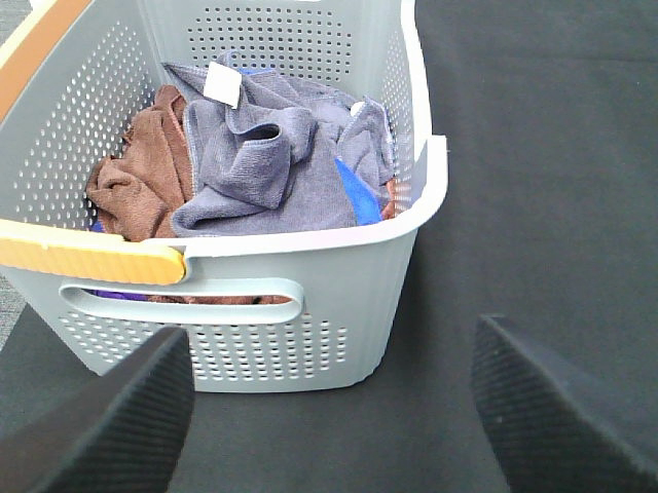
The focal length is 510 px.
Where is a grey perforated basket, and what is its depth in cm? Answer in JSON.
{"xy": [256, 349], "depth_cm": 30.7}
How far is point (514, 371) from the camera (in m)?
0.096
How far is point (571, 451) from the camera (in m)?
0.077
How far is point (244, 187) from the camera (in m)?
0.373
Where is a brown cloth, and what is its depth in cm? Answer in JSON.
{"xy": [139, 168], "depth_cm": 42.7}
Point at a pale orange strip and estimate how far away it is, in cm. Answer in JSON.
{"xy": [93, 262], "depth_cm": 22.2}
